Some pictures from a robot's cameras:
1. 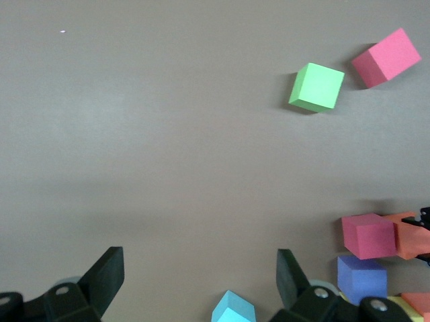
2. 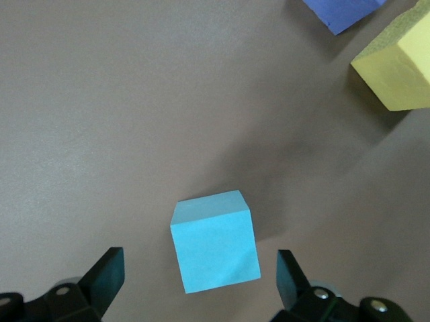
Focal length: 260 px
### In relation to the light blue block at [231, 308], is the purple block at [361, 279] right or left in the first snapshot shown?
right

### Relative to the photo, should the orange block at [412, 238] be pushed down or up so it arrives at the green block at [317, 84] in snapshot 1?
up

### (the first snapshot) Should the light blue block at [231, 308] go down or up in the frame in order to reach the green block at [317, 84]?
up

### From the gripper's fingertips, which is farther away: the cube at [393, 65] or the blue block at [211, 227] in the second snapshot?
cube

